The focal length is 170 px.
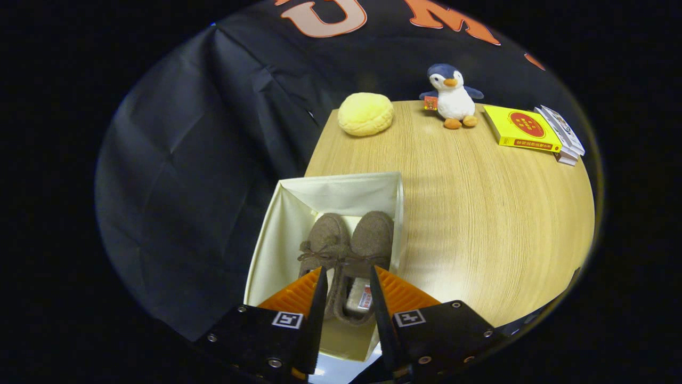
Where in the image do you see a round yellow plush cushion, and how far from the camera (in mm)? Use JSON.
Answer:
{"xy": [365, 113], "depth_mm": 414}

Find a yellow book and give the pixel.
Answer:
(522, 128)

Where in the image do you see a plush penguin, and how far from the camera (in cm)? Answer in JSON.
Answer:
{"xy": [452, 97], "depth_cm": 33.3}

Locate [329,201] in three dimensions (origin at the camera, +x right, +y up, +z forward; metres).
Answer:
(-0.030, -0.004, 0.308)

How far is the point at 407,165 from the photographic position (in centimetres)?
40.0

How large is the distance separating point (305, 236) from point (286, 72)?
87.9 cm

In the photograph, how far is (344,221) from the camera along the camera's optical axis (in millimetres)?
340

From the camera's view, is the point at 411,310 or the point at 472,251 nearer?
the point at 411,310

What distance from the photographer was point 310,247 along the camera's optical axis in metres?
0.308

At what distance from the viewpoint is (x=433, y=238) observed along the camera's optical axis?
297 mm

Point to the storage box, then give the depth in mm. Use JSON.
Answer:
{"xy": [277, 234], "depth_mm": 270}

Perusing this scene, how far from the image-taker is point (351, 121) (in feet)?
1.419

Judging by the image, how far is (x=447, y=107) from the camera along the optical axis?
36.2cm

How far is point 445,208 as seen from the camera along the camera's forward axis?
317mm

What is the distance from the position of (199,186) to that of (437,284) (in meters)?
0.767

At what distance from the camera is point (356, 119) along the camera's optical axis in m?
0.425

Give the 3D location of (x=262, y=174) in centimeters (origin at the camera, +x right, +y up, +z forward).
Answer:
(-41.9, 13.9, 79.2)

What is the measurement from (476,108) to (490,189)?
0.384 metres

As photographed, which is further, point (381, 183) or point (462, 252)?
point (462, 252)

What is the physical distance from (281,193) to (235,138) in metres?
0.585

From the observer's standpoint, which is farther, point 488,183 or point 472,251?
point 488,183
